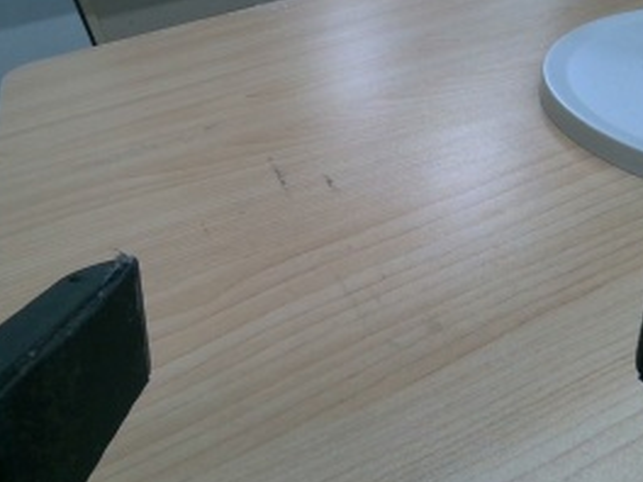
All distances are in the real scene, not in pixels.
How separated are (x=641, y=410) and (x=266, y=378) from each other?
0.380 feet

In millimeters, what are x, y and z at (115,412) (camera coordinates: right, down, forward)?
(-32, 27, 82)

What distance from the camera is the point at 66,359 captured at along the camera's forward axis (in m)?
0.07

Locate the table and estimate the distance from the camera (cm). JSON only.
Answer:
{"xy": [366, 247], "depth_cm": 22.1}

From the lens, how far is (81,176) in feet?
0.96

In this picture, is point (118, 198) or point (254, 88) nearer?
point (118, 198)

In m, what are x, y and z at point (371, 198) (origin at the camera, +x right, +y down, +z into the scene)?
(0.023, -0.020, 0.245)

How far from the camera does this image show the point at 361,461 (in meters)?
0.15

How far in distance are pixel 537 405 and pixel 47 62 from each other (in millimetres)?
449

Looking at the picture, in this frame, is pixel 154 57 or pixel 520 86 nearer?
pixel 520 86

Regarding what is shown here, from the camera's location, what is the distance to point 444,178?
25.0cm

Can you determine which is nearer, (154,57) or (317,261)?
(317,261)

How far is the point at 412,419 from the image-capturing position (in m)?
0.16

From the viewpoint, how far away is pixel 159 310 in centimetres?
20.9

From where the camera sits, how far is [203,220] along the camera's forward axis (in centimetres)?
25.0

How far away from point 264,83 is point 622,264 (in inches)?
9.72

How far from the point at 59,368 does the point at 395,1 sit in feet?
1.47

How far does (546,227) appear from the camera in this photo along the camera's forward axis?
216 mm
